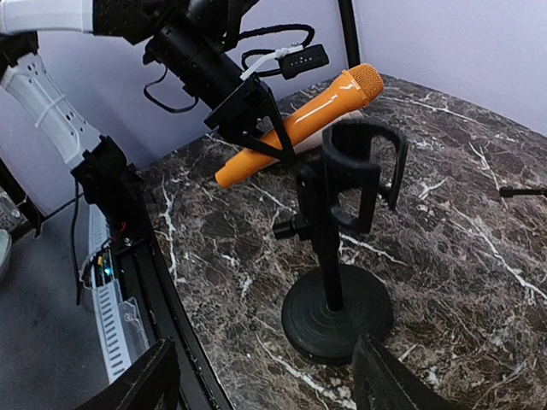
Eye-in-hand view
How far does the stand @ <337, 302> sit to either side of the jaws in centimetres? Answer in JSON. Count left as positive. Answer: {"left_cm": -6.7}
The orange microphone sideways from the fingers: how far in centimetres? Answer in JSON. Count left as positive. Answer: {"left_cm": -9.8}
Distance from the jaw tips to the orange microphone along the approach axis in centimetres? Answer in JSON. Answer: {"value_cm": 25.5}
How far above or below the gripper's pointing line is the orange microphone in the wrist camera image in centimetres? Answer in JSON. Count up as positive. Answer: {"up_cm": 8.0}
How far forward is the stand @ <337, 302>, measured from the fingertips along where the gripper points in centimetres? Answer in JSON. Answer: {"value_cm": 13.4}
